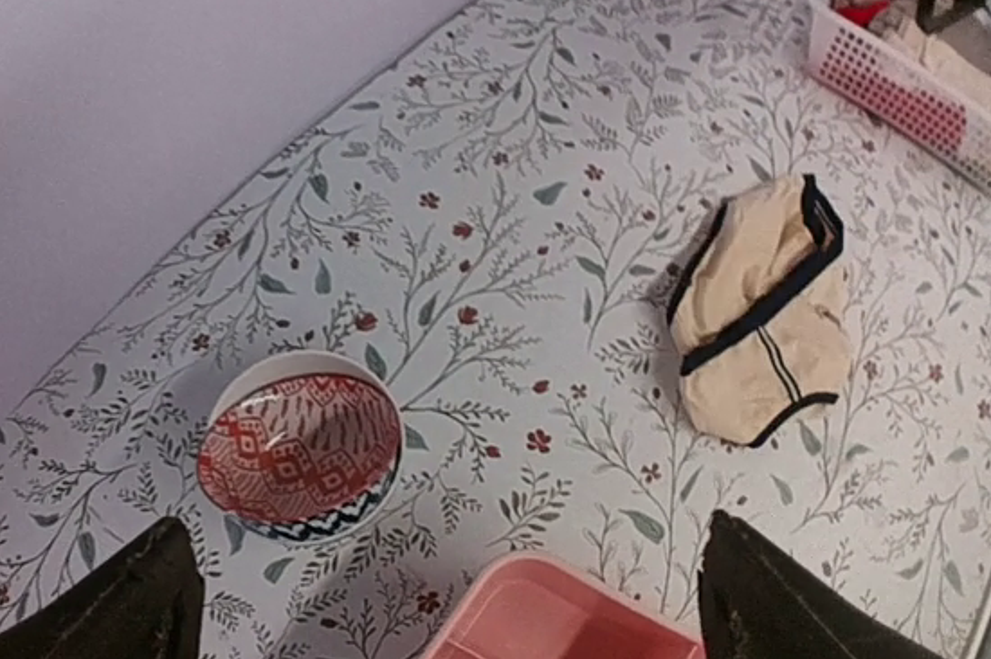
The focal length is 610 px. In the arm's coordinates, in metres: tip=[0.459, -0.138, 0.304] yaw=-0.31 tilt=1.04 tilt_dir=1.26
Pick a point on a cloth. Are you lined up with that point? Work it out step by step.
Cloth: at (761, 297)
Spot straight below the gripper: (454, 601)
Gap right in the picture ≈ 0.237 m
Gap up in the picture ≈ 0.201 m
Picture right, in the arm's axes = (cos(yaw), sin(yaw)) = (cos(-0.31), sin(-0.31)) = (0.952, -0.305)
Picture up, in the arm's axes = (-sin(yaw), cos(yaw)) = (0.305, 0.952)
Move = gap right × picture right + gap up × picture up = 0.237 × (0.952, -0.305) + 0.201 × (0.305, 0.952) = (0.287, 0.119) m
Target = tip + move = (0.459, -0.138) + (0.287, 0.119) = (0.746, -0.019) m
Length of the move = √(0.287² + 0.119²) = 0.311 m
Lined up (within 0.02 m)? 0.311 ≥ 0.02, so no
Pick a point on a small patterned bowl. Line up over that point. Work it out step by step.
Small patterned bowl: at (300, 456)
Spot straight below the gripper: (454, 601)
Gap right in the picture ≈ -0.097 m
Gap up in the picture ≈ 0.087 m
Picture right, in the arm's axes = (cos(yaw), sin(yaw)) = (cos(-0.31), sin(-0.31)) = (0.952, -0.305)
Picture up, in the arm's axes = (-sin(yaw), cos(yaw)) = (0.305, 0.952)
Move = gap right × picture right + gap up × picture up = -0.097 × (0.952, -0.305) + 0.087 × (0.305, 0.952) = (-0.066, 0.112) m
Target = tip + move = (0.459, -0.138) + (-0.066, 0.112) = (0.393, -0.026) m
Length of the move = √((-0.066)² + 0.112²) = 0.130 m
Lined up before moving (within 0.02 m)? 0.130 ≥ 0.02, so no
